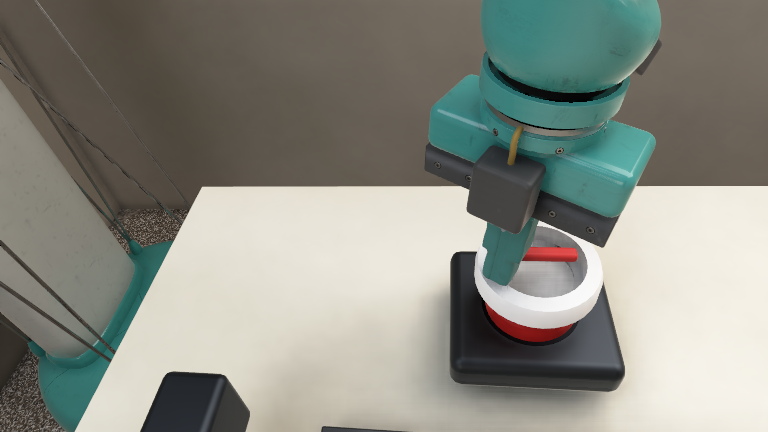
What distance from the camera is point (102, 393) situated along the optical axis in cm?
44.3

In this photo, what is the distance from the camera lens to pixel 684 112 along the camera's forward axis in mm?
1268

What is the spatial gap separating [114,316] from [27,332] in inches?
6.77

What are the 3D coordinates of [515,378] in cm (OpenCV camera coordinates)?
(9.9, 12.3, 37.5)

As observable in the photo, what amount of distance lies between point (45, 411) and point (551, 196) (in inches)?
57.20

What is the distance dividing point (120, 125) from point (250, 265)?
1198 mm

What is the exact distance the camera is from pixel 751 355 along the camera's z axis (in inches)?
16.22

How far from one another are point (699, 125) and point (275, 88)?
1.119 m

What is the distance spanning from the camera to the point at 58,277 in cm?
98.9

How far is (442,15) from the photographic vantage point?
3.777ft

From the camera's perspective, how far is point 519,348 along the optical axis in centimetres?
37.9

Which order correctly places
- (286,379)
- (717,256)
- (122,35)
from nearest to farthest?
(286,379), (717,256), (122,35)

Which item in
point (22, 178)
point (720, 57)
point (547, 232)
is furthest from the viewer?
point (720, 57)

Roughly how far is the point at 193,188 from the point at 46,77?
0.503 meters

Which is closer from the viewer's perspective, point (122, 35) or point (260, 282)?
point (260, 282)

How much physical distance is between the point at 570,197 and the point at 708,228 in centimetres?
35.1

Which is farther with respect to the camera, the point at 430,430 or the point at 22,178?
the point at 22,178

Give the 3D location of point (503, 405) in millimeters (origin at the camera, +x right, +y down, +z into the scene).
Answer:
(97, 153, 402)

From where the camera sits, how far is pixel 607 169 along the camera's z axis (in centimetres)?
23.4

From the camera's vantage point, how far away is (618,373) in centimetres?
36.2

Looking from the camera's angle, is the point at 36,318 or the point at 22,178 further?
the point at 36,318

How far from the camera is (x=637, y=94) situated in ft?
4.086

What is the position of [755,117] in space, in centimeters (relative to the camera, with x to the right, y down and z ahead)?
(94.1, -25.0, 125.9)
